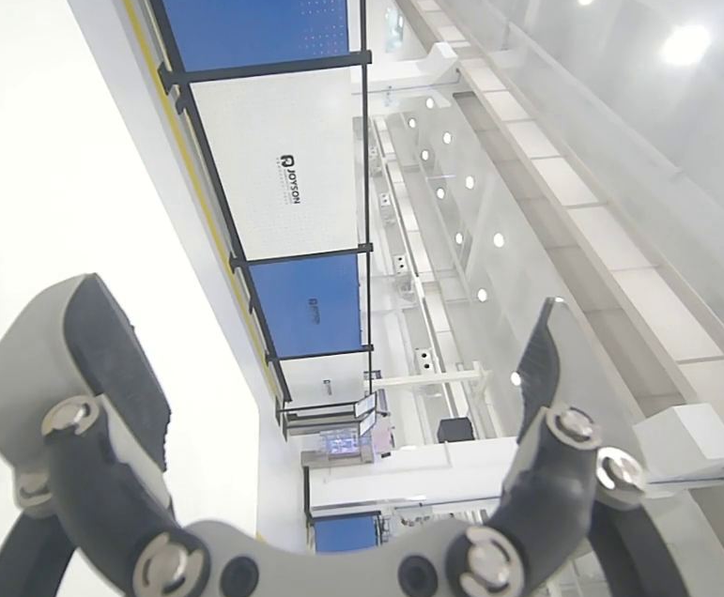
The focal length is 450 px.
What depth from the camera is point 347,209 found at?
2.563m

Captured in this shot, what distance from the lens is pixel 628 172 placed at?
4.588 m

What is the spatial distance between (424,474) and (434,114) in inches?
231.74

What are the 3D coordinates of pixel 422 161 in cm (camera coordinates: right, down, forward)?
(110.3, -254.1, 783.3)

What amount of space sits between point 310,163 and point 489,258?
4.600m

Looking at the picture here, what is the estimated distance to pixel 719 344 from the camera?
12.115ft

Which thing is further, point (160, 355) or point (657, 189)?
point (657, 189)

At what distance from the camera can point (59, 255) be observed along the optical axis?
12.21 inches

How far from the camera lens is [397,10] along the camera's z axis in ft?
30.159

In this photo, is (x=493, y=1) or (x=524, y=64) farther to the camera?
(x=493, y=1)

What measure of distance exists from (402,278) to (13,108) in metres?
7.032

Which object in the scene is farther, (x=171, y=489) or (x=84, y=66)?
(x=171, y=489)

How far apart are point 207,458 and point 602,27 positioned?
20.487ft

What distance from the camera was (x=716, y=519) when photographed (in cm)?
356.8

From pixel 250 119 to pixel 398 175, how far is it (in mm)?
6113

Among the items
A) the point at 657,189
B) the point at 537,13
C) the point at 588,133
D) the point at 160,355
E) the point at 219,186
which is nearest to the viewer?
the point at 160,355

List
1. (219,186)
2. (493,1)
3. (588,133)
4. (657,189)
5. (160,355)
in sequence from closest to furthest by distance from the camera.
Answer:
(160,355)
(219,186)
(657,189)
(588,133)
(493,1)

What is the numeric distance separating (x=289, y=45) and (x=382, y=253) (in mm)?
5458

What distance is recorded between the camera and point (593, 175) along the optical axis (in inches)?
190.89

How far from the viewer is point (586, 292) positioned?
4676 mm

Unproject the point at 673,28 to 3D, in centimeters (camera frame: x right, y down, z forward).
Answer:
(295.3, -258.4, 411.1)

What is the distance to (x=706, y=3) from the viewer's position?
3786 mm

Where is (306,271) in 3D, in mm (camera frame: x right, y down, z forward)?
(-389, -187, 2909)
